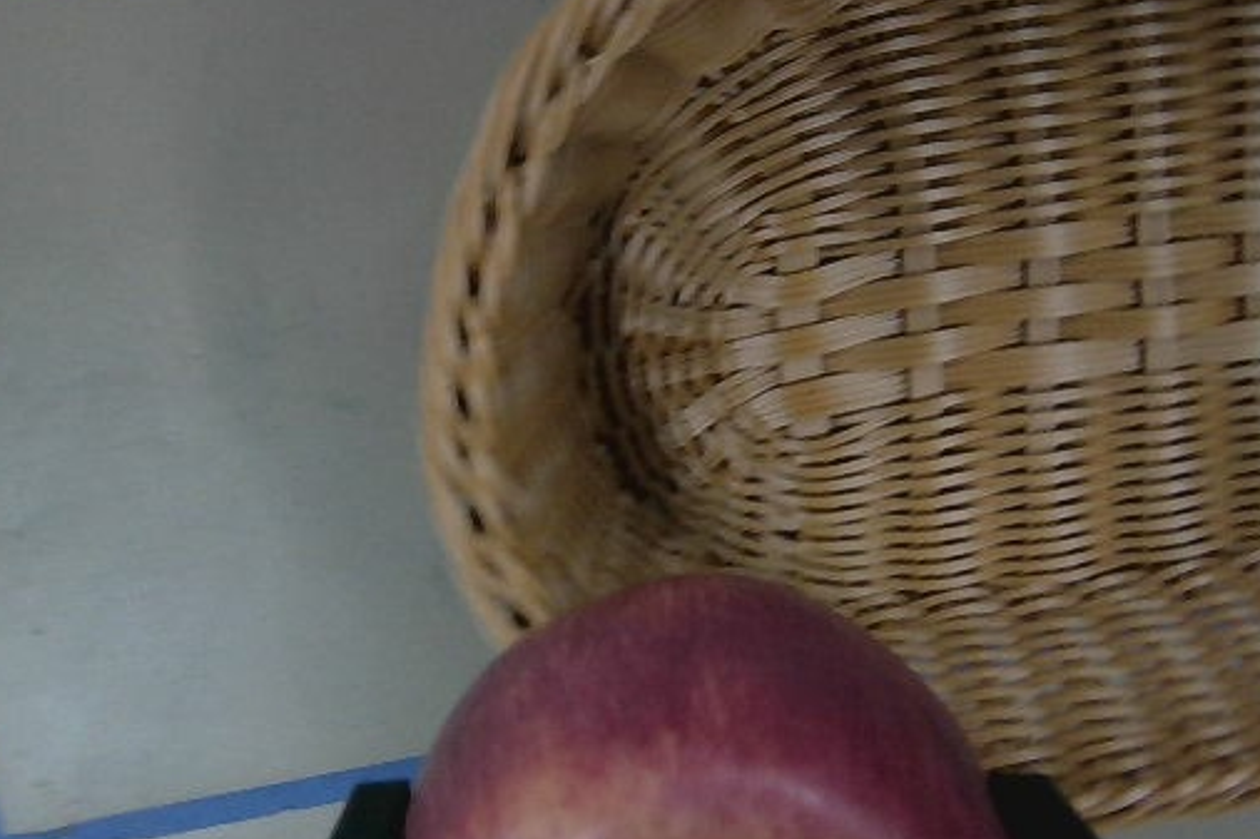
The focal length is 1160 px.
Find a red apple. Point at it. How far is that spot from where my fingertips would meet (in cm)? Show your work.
Where the fingertips would meet: pixel (696, 826), depth: about 16.0 cm
Red apple: pixel (695, 797), depth: about 11.8 cm
Forward = object depth - fingertip depth = 11.8 - 16.0 = -4.2 cm
Right of the fingertips: about -0.3 cm
Down from the fingertips: about -1.8 cm
Straight-line distance = sqrt(forward^2 + right^2 + down^2) = sqrt((-4.2)^2 + (-0.3)^2 + (-1.8)^2) = 4.6 cm
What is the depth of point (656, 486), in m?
0.319
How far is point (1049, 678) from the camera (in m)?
0.311
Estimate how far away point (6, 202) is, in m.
0.295
